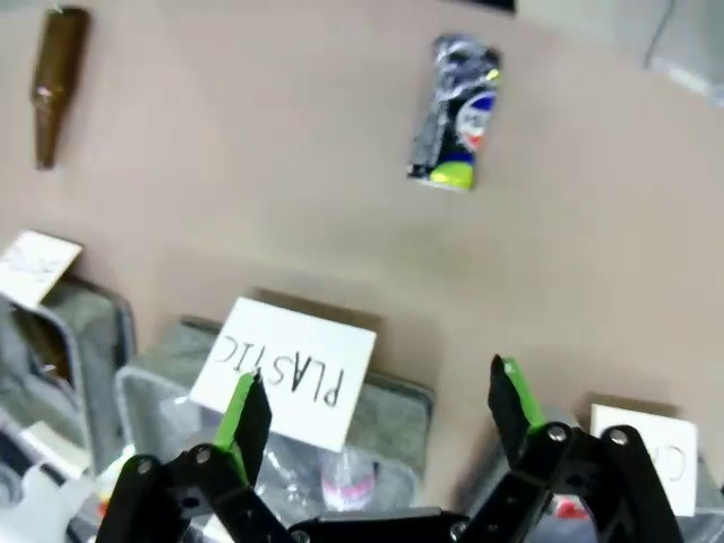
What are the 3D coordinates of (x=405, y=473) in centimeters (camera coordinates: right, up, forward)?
(3.6, -16.2, 31.8)

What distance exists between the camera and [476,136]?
0.872 ft

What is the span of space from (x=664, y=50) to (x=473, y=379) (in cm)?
34.8

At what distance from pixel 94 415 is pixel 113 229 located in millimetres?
209

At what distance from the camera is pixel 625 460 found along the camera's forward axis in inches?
3.22

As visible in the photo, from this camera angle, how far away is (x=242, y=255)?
1.226 feet

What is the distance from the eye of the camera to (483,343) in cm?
35.0

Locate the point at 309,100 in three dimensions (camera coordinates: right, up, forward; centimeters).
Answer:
(-4.4, 15.0, 32.1)

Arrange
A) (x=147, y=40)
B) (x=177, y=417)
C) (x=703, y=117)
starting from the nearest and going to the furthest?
1. (x=703, y=117)
2. (x=147, y=40)
3. (x=177, y=417)

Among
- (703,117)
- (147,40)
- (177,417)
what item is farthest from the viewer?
(177,417)

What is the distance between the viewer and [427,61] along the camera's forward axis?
0.294 metres

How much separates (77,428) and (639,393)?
69.8cm

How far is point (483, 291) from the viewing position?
1.106 ft

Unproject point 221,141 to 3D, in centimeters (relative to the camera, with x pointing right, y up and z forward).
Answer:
(-12.9, 12.5, 34.7)

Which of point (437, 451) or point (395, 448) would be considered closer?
point (395, 448)

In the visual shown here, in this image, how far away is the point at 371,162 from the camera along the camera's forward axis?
326 mm

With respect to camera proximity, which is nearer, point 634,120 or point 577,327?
point 634,120

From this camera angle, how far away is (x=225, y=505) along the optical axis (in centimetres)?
8.1

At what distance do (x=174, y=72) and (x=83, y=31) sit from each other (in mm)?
167

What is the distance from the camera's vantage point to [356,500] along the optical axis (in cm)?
36.7

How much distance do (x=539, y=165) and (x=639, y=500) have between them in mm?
280

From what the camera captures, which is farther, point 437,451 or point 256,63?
point 437,451

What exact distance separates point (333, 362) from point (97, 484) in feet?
2.050
